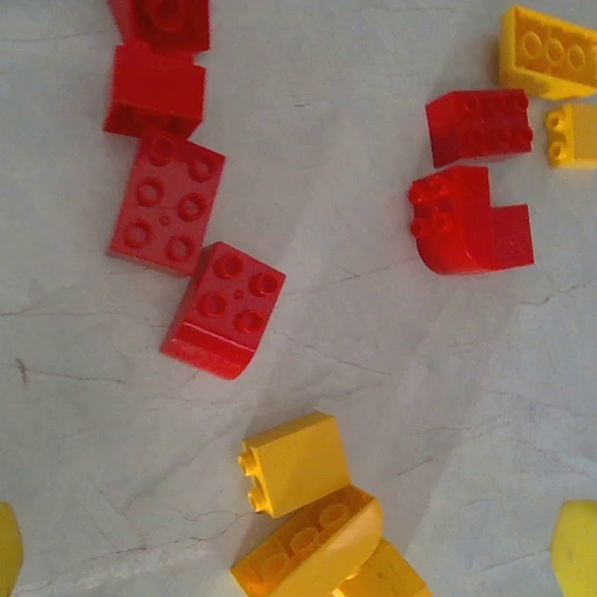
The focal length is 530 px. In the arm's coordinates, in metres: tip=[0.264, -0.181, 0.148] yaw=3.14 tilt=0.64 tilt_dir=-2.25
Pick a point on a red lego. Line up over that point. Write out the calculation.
Red lego: pixel (229, 299)
Going straight down, the gripper lands at: (144, 426)
Error right in the picture ≈ 0.027 m
Error up in the picture ≈ 0.049 m
Picture right, in the arm's axes = (cos(yaw), sin(yaw)) = (cos(3.14), sin(3.14)) = (-1.000, 0.002)
Picture up, in the arm's axes = (-sin(yaw), cos(yaw)) = (-0.002, -1.000)
Move = error right × picture right + error up × picture up = 0.027 × (-1.000, 0.002) + 0.049 × (-0.002, -1.000) = (-0.027, -0.049) m
New position = tip + move = (0.264, -0.181) + (-0.027, -0.049) = (0.237, -0.230) m
Length of the move = √((-0.027)² + (-0.049)²) = 0.056 m
Lined up before moving (within 0.02 m)? 0.056 ≥ 0.02, so no
